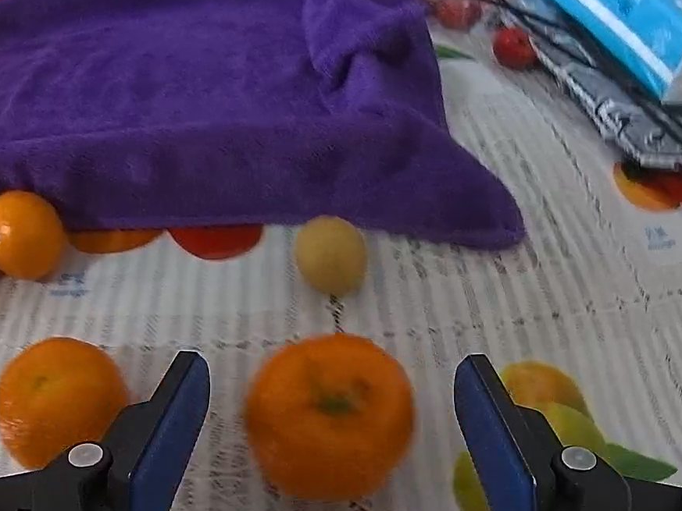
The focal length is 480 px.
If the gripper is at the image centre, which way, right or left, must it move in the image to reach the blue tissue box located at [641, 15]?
right

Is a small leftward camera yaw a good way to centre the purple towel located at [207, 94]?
yes

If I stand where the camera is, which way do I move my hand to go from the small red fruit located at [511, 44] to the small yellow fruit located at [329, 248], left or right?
left

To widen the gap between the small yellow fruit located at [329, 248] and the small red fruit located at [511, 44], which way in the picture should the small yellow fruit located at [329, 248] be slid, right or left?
left

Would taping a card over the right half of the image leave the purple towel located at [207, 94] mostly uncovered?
yes

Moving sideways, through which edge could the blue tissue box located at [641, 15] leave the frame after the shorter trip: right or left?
right

